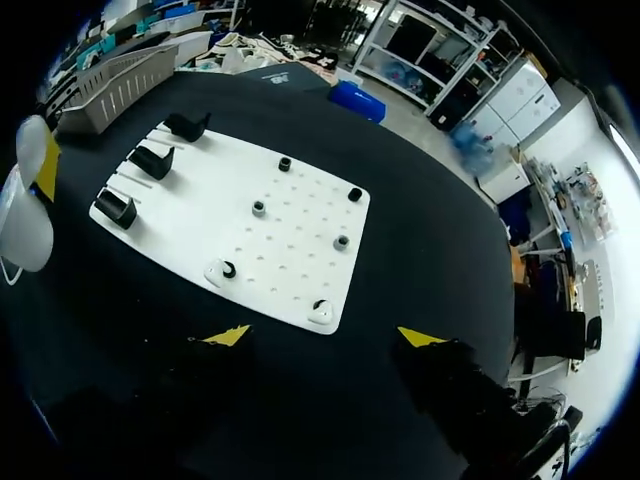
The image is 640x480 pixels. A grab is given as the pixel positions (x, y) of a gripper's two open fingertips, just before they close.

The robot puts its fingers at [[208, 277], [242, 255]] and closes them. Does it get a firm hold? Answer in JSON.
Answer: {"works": true}

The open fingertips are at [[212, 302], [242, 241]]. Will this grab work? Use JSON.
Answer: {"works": true}

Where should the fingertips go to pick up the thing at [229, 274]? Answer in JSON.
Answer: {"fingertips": [[217, 288], [233, 252]]}

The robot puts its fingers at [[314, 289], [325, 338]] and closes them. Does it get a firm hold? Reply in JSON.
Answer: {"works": true}

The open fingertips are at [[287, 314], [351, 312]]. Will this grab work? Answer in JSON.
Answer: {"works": false, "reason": "slips"}

